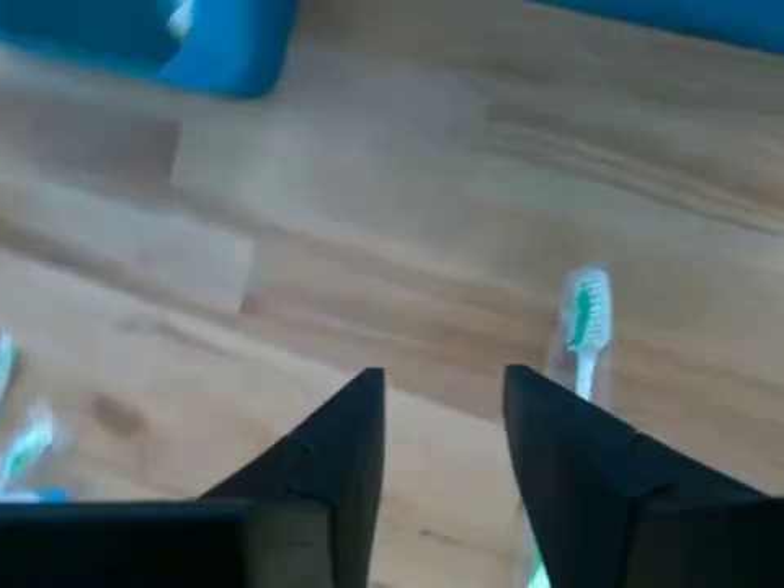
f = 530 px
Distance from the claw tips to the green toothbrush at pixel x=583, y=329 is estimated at 4.2 inches.
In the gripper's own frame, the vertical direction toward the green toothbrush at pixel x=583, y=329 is down.
